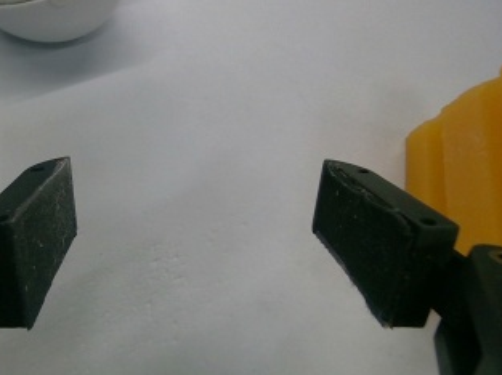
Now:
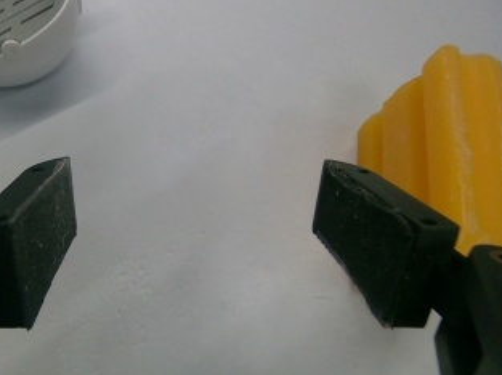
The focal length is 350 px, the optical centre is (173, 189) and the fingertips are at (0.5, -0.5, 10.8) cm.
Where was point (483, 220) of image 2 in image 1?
out of view
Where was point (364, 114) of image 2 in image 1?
[414, 122]
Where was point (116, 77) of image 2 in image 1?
[154, 51]
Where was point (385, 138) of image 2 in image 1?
[447, 143]
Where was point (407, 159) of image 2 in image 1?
[479, 163]
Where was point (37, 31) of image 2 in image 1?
out of view
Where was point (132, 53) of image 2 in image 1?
[174, 29]
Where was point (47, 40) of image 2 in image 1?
out of view
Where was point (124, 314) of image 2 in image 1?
[154, 306]
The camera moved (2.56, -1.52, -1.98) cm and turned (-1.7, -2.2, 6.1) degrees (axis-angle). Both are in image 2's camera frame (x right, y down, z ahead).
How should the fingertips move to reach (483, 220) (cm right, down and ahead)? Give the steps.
In image 1: out of view, so can't triangulate
Estimated depth ≈ 12.1 cm
Right of the camera ≈ 10.9 cm
Down from the camera ≈ 1.1 cm
Offset = (right, down, depth) - fingertips = (10.9, 1.1, 12.1) - (0.5, -0.5, 10.8) = (10.4, 1.6, 1.3) cm
Between the fingers? no
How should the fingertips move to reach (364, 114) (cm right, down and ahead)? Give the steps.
In image 1: (414, 122)
Lens distortion: small
Without the rotation = (414, 122) rotated by (1.7, 2.2, -6.1) degrees = (427, 82)
Disparity in x = 427 - 364 = 63 px
Pixels from centre = 427 - 173 = 254 px
Depth = (focal length × move right - pixels from centre × move ahead) / disparity = (350 × 2.56 - 254 × (-1.98)) / 63 = (896 - (-502.92)) / 63 = 1398.92 / 63 = 22.2 cm
Right of the camera ≈ 12.3 cm
Down from the camera ≈ -4.8 cm
Offset = (right, down, depth) - fingertips = (12.3, -4.8, 22.2) - (0.5, -0.5, 10.8) = (11.8, -4.3, 11.4) cm
Between the fingers? no
